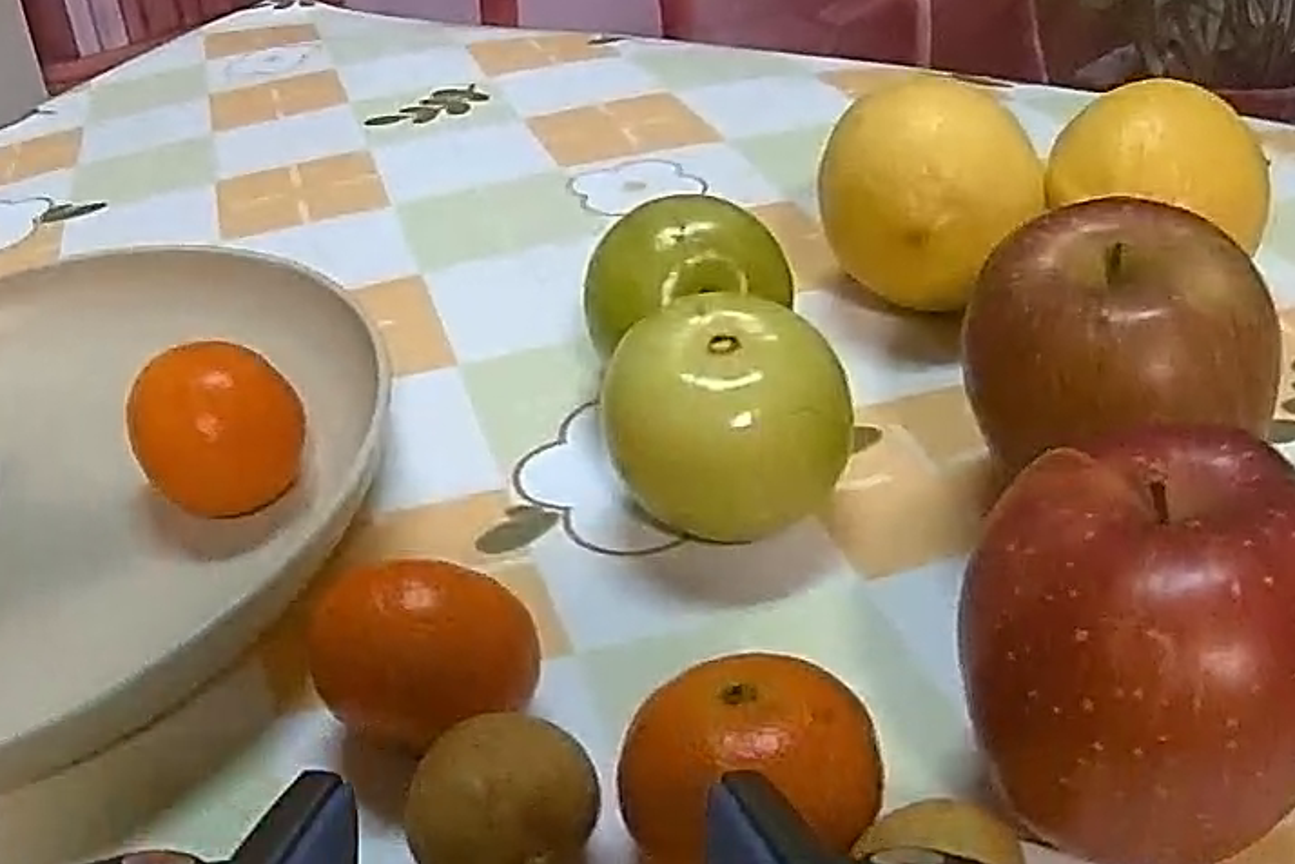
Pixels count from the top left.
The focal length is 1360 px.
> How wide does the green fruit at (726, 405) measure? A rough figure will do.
5 cm.
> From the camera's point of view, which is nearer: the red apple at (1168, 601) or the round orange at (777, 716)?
The red apple.
